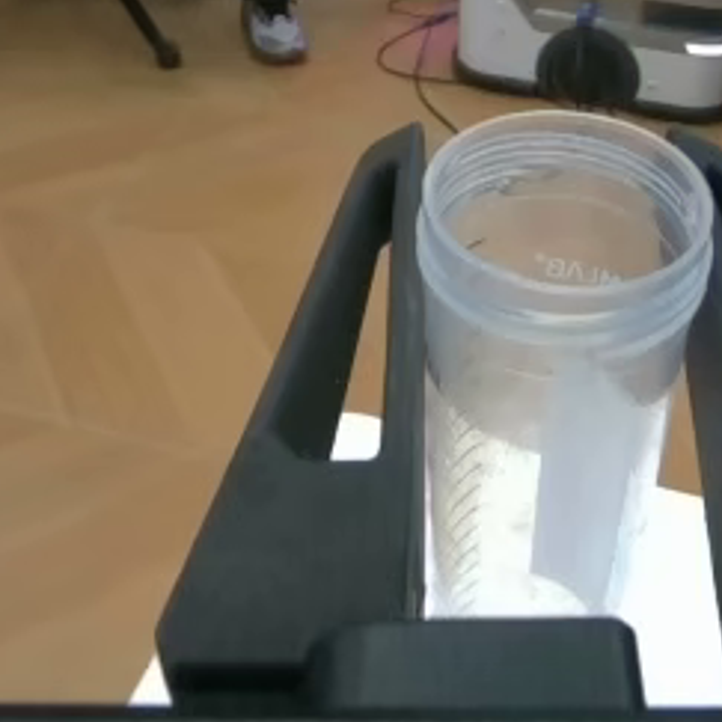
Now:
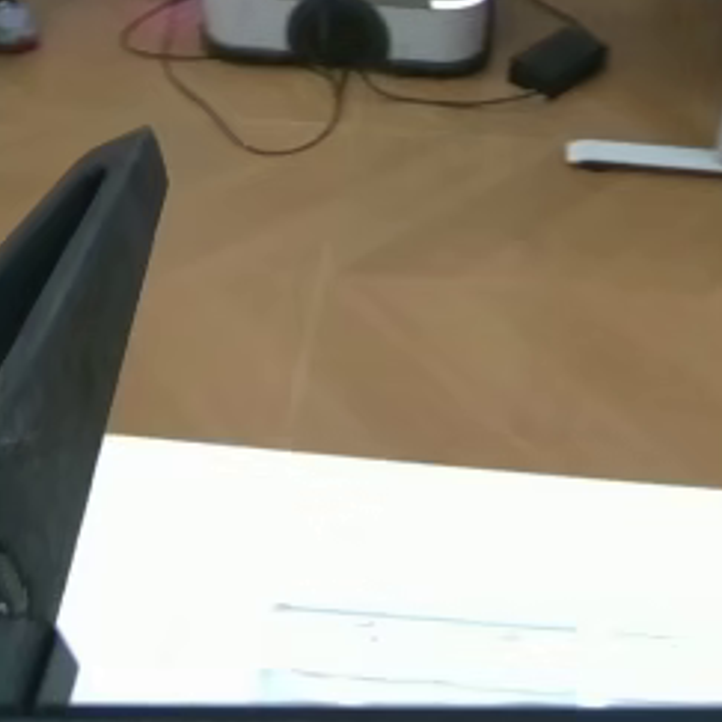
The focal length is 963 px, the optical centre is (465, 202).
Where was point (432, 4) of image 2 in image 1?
[687, 48]
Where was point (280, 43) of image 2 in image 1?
[530, 74]
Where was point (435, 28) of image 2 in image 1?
[687, 72]
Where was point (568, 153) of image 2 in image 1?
out of view
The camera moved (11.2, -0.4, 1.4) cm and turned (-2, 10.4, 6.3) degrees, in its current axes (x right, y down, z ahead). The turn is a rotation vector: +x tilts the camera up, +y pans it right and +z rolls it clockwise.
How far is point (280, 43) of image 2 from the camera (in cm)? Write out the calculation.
Match in image 1: (530, 74)
Lens distortion: small
With the camera's turn undone = (530, 74) rotated by (2, -10.4, -6.3) degrees = (338, 42)
Shift in x = 338 - 280 = 58 px
Pixels from centre = 338 - 465 = -127 px
Depth = (focal length * move right - pixels from centre * move ahead) / shift = (963 * 11.2 - (-127) * 1.4) / 58 = (10785.6 - (-177.8)) / 58 = 10963.4 / 58 = 189.0 cm
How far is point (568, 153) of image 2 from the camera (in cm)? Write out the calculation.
Match in image 1: out of view, so can't triangulate
Depth ~ 171.7 cm
